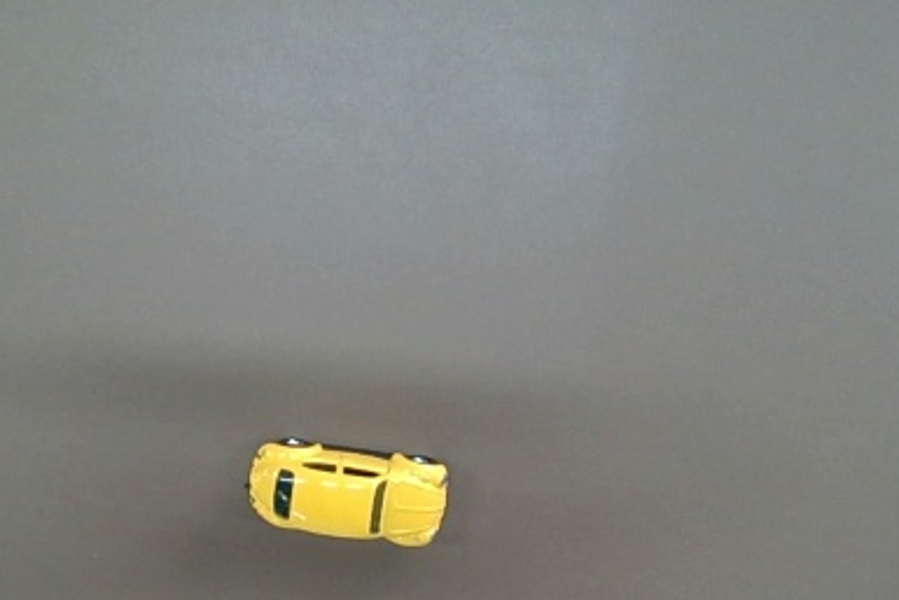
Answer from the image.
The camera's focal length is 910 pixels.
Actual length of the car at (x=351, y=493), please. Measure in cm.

Approx. 10.7 cm

